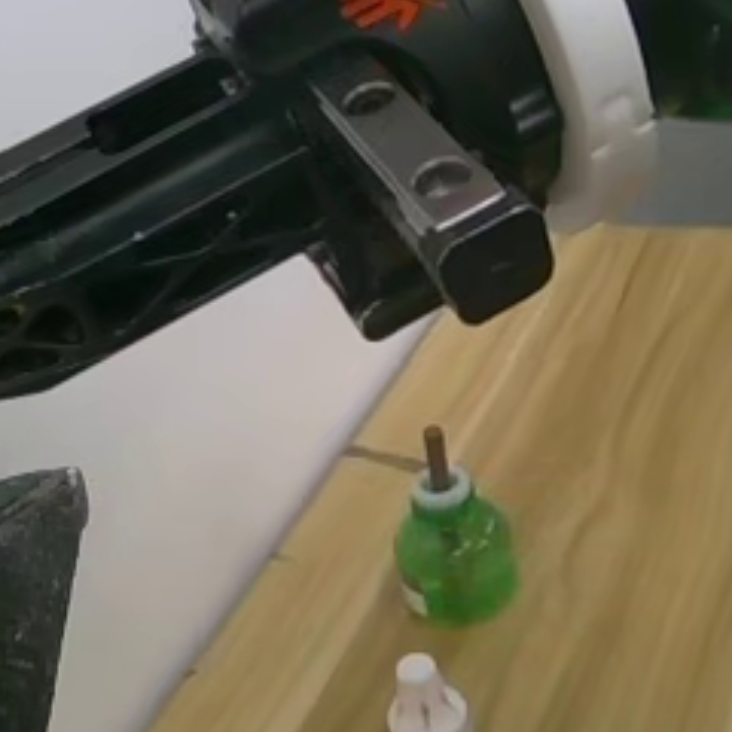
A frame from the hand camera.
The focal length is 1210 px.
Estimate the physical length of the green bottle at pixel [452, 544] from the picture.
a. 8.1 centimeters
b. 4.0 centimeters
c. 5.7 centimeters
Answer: c.
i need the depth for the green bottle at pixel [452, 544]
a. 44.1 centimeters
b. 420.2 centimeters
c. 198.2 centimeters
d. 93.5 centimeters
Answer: a.
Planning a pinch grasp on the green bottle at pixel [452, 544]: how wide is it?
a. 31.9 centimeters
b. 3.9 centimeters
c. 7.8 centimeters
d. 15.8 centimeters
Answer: b.
